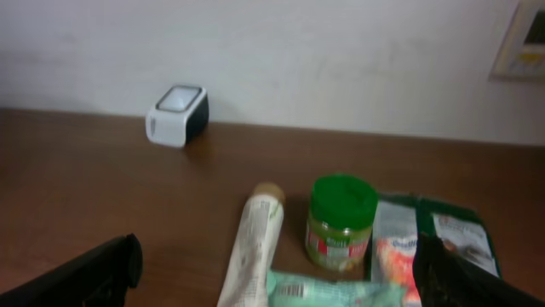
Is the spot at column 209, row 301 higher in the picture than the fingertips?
No.
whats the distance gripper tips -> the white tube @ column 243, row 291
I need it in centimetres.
Something like 16.3 centimetres.
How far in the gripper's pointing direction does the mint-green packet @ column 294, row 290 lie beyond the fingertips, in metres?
Around 0.099 metres forward.
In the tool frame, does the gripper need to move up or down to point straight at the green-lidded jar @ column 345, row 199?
In the gripper's own frame, the vertical direction toward the green-lidded jar @ column 345, row 199 is down.
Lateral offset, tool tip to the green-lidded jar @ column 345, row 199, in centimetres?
Around 7.2 centimetres to the right.
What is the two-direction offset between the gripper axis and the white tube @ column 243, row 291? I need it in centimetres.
The alignment correction needed for the white tube @ column 243, row 291 in the end effector's frame is 2.3 centimetres to the left and 13.3 centimetres down.
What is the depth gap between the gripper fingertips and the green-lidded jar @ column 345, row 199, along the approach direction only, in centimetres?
Estimated 15.5 centimetres.
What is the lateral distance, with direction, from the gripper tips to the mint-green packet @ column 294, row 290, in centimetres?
For the mint-green packet @ column 294, row 290: 2.1 centimetres to the right.
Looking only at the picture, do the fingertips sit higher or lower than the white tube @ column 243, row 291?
In the picture, the fingertips appear higher than the white tube @ column 243, row 291.
